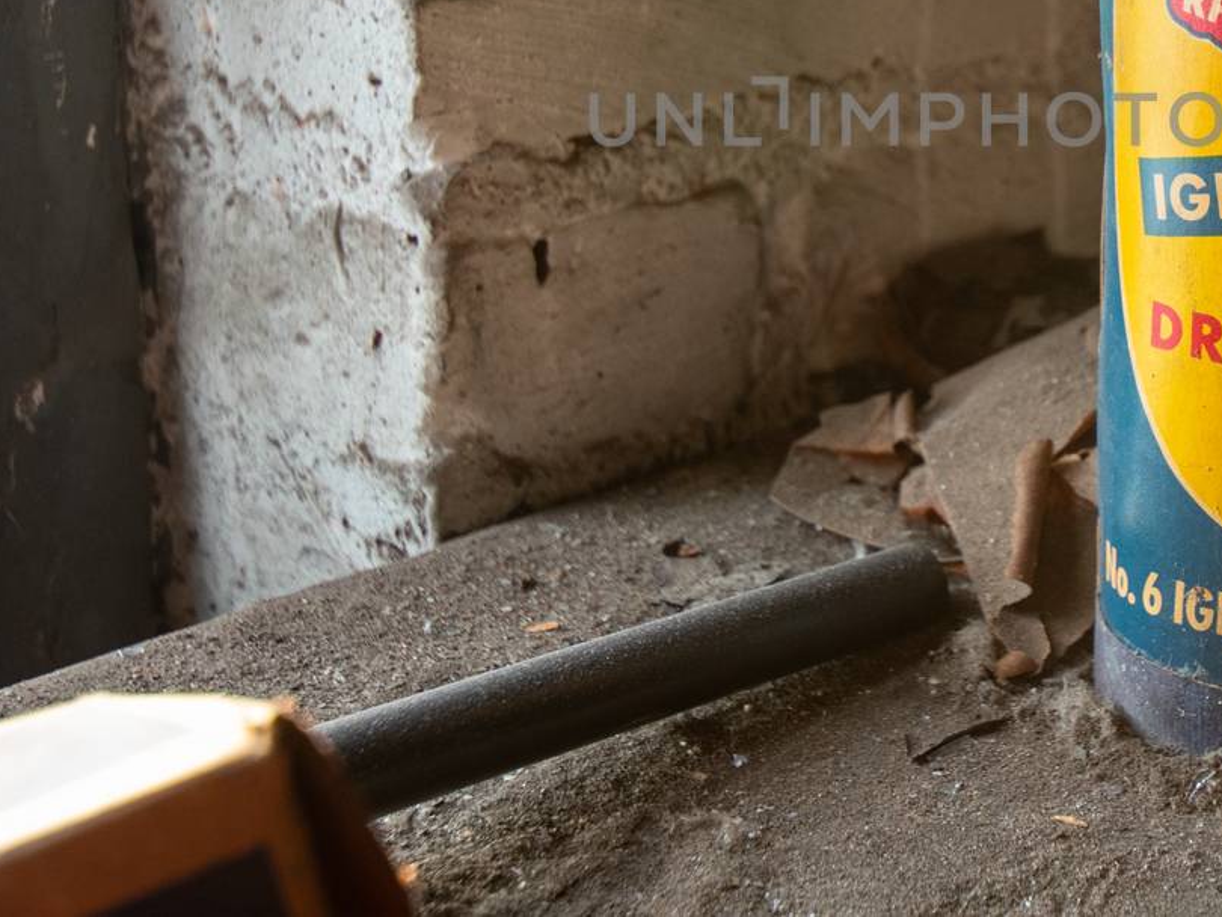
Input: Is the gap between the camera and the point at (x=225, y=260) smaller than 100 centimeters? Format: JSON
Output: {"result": true}
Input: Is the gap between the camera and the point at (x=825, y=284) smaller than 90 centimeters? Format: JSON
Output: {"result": true}
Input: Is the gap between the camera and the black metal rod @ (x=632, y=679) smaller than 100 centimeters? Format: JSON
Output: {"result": true}
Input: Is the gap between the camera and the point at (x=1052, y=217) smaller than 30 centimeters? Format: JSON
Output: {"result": false}
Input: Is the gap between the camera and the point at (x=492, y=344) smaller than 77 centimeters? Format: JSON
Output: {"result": true}
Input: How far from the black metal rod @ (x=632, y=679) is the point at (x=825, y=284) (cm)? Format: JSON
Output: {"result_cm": 15.3}
